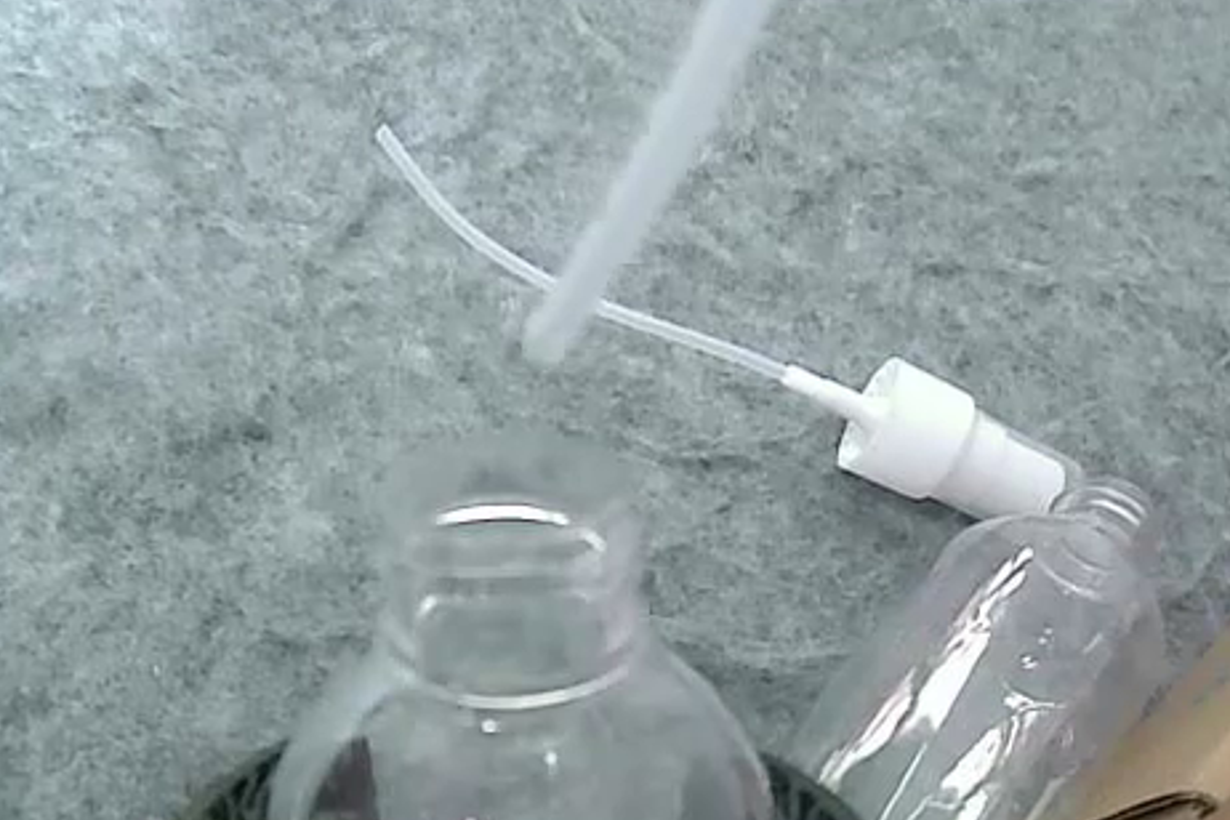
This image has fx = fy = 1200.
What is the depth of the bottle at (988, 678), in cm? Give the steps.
True size ≈ 4.2 cm
Endpoints: (896, 617), (1098, 752)
Size in pixels = √((1098 − 896)² + (752 − 617)²) = 243 px
Distance from the camera = focal length × true size / size in pixels = 1200 × 4.2 / 243 = 20.7 cm
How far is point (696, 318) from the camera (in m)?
0.240
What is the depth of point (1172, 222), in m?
0.280
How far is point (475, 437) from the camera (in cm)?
21.7
